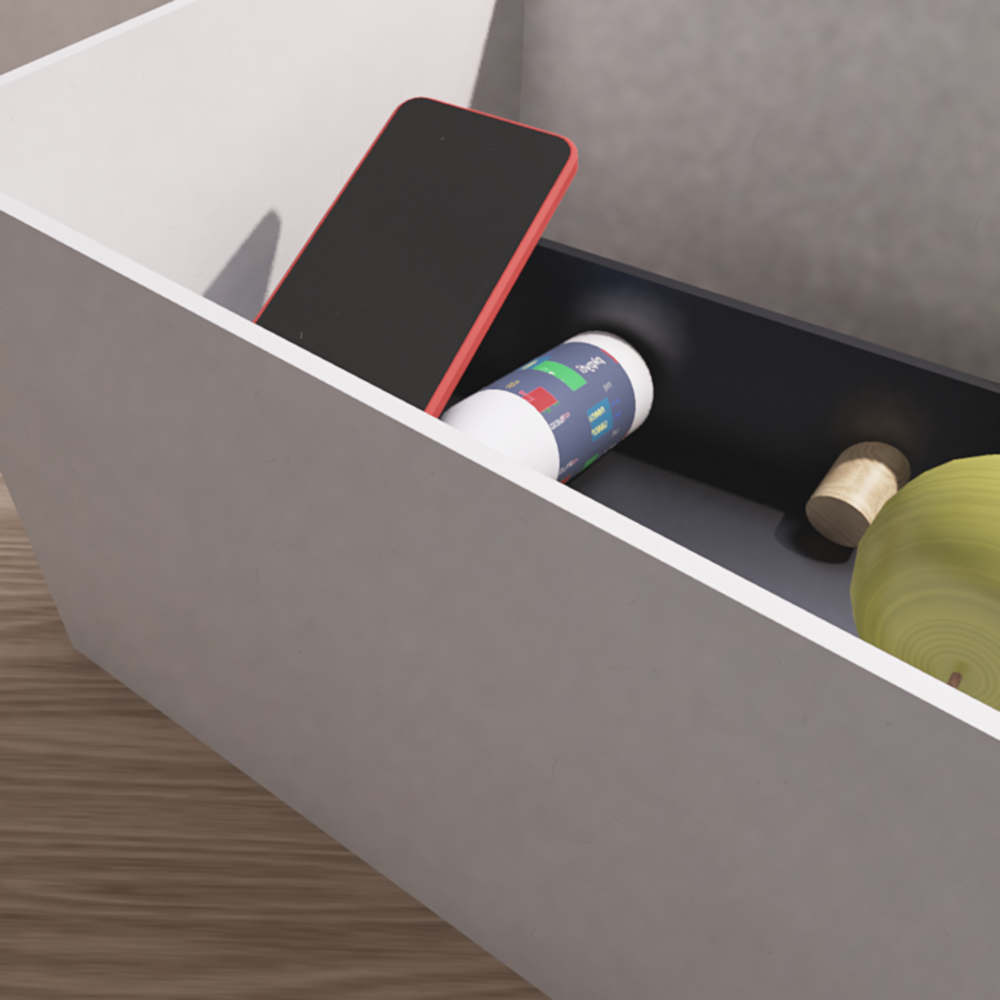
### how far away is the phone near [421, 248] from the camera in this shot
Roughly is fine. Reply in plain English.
Looks like 359 mm.

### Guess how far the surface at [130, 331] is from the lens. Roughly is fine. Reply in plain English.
Roughly 263 mm.

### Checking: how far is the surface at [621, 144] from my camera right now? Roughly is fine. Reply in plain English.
It's about 510 mm away.

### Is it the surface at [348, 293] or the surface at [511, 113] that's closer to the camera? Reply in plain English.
The surface at [348, 293] is in front.

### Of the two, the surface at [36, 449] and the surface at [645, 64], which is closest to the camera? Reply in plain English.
That's the surface at [36, 449].

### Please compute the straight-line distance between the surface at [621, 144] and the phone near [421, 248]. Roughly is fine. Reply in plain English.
The distance is about 190 mm.

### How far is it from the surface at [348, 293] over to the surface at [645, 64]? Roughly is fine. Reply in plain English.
206 mm

